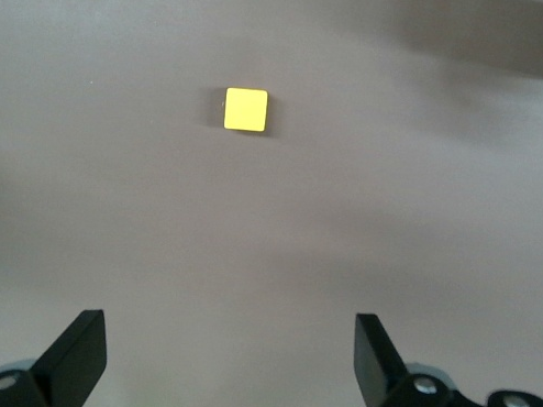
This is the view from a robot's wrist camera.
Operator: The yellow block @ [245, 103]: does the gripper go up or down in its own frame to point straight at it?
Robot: up
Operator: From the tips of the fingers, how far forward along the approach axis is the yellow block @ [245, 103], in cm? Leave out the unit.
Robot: 37.2
